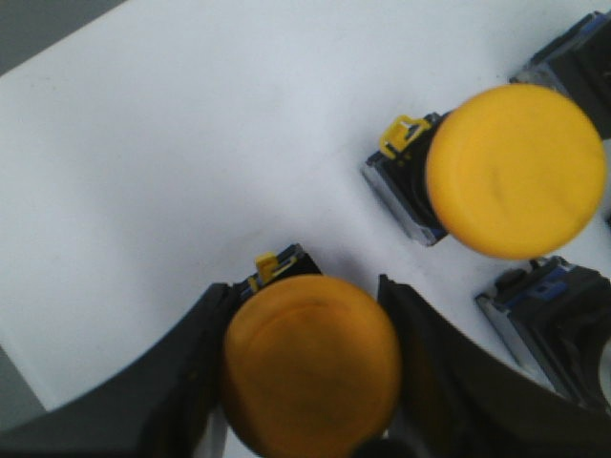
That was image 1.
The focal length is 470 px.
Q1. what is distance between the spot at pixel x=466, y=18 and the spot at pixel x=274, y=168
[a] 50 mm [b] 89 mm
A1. b

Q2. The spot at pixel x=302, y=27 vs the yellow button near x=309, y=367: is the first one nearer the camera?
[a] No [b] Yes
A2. a

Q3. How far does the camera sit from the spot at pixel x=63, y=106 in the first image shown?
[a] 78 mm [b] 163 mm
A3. b

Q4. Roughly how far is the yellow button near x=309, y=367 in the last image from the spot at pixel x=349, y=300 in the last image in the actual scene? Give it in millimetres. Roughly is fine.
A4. 16 mm

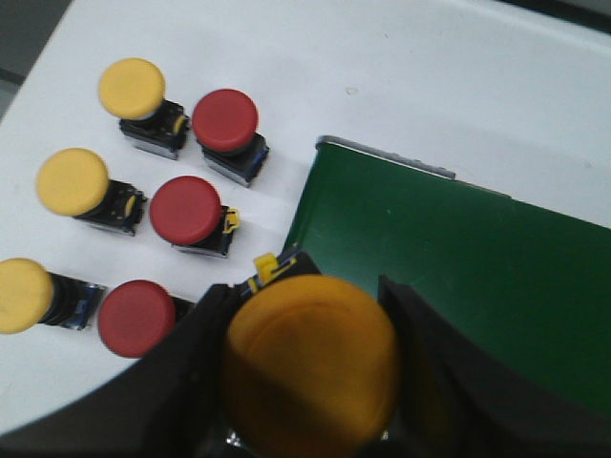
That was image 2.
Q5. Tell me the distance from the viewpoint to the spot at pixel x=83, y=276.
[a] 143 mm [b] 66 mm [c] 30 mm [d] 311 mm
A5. d

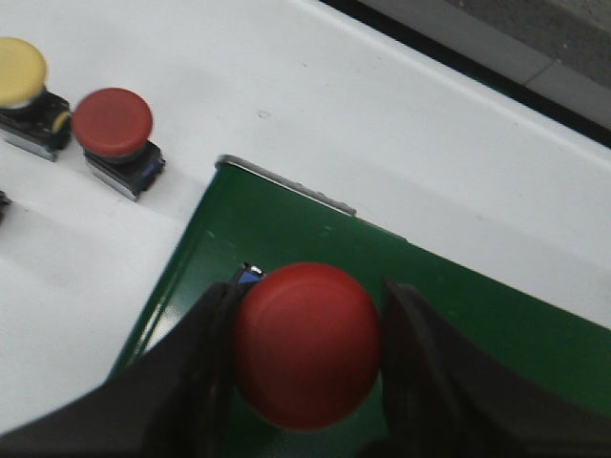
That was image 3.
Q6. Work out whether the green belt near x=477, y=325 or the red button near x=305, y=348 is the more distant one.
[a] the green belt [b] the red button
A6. a

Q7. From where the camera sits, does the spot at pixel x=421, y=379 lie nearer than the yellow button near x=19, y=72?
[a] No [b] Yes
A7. b

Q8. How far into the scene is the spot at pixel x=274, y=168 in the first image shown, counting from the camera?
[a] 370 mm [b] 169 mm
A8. b

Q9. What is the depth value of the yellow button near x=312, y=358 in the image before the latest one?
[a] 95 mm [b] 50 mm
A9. a

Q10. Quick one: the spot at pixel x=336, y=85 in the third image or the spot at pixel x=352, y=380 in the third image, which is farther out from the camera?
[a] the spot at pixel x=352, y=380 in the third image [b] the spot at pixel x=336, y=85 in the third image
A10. b

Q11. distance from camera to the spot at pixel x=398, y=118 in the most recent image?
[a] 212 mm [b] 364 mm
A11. b

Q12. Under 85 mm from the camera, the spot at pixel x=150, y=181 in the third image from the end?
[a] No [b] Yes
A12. a

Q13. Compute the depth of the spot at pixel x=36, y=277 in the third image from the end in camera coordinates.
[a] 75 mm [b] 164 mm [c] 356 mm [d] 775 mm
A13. b

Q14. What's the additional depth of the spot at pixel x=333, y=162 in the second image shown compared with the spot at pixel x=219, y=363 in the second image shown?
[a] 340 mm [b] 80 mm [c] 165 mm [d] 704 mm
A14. c

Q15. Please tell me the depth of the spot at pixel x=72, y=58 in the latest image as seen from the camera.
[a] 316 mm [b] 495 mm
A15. a

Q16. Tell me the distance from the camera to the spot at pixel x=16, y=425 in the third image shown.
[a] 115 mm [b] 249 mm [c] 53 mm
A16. b

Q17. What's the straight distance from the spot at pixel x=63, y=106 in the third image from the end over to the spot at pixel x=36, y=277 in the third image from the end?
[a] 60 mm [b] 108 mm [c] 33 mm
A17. a

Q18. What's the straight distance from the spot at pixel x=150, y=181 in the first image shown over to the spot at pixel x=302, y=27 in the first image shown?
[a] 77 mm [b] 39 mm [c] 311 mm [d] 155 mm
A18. a

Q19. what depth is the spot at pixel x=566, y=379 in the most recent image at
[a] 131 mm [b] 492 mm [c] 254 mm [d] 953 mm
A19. c

